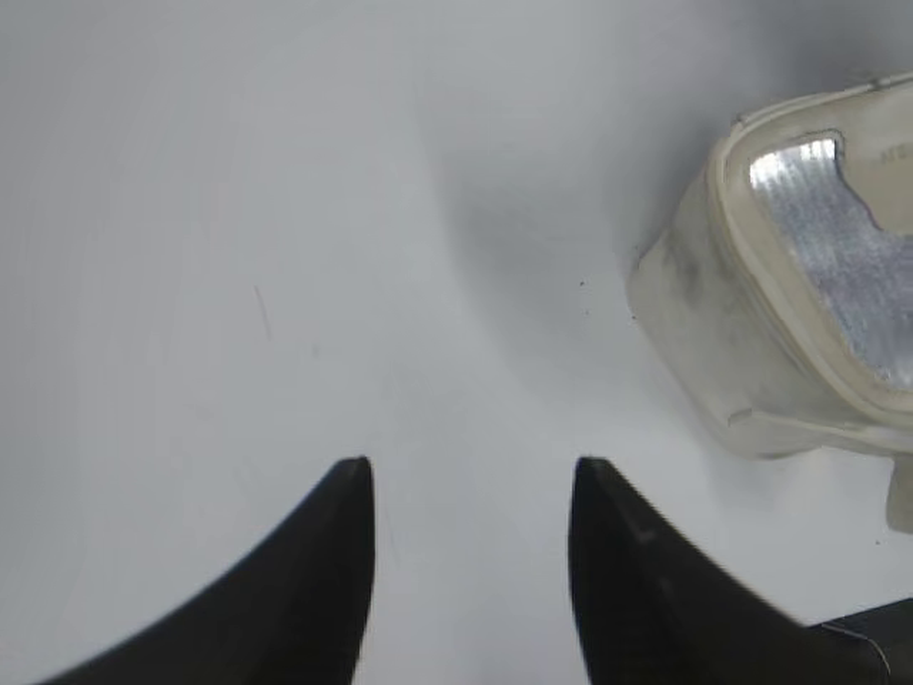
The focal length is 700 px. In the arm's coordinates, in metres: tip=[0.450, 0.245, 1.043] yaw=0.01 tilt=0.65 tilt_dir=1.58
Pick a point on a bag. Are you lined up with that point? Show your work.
Bag: pixel (771, 300)
Going straight down, the gripper lands at: (463, 522)
Gap right in the picture ≈ 0.119 m
Gap up in the picture ≈ 0.085 m
Picture right, in the arm's axes = (cos(yaw), sin(yaw)) = (cos(0.01), sin(0.01)) = (1.000, 0.010)
Picture up, in the arm's axes = (-sin(yaw), cos(yaw)) = (-0.010, 1.000)
Move = gap right · picture right + gap up · picture up = 0.119 · (1.000, 0.010) + 0.085 · (-0.010, 1.000) = (0.118, 0.086) m
Goal = tip + move = (0.450, 0.245) + (0.118, 0.086) = (0.568, 0.331) m
Length of the move = √(0.118² + 0.086²) = 0.146 m
Lined up (within 0.02 m)? 0.146 ≥ 0.02, so no
